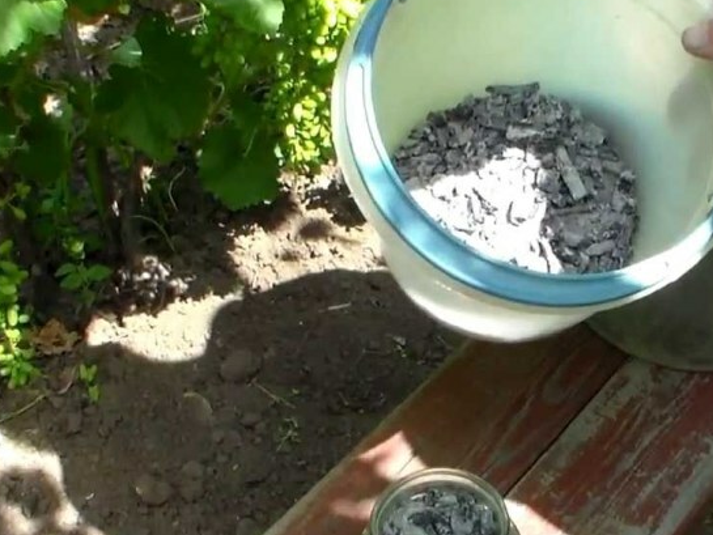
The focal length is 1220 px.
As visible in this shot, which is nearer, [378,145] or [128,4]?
[378,145]

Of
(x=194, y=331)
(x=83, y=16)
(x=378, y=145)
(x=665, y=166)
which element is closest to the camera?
(x=378, y=145)

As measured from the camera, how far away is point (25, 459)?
7.30ft

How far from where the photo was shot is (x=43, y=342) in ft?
7.79

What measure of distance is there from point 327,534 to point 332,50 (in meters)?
0.84

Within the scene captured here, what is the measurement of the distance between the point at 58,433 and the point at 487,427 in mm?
932

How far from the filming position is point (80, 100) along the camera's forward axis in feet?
6.83

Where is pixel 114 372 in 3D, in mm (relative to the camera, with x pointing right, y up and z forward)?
(-463, -200, 2335)

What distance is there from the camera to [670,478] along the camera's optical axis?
64.8 inches

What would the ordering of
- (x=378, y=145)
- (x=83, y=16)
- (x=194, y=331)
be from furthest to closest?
1. (x=194, y=331)
2. (x=83, y=16)
3. (x=378, y=145)

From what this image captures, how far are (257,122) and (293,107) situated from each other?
0.07 meters

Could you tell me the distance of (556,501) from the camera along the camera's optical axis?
1612 millimetres

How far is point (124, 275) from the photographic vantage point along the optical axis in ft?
8.03

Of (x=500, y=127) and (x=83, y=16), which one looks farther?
(x=83, y=16)

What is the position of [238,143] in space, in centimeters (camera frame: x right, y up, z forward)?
(-21, 22, 220)

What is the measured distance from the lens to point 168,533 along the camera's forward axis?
2.14 metres

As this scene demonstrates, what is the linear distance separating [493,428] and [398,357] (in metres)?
0.74

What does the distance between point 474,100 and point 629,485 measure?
560mm

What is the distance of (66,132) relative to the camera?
7.03ft

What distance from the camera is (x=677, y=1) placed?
4.69 ft

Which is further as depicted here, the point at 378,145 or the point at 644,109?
the point at 644,109

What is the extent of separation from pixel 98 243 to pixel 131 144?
1.24ft

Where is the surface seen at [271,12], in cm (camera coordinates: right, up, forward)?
(-12, 36, 172)
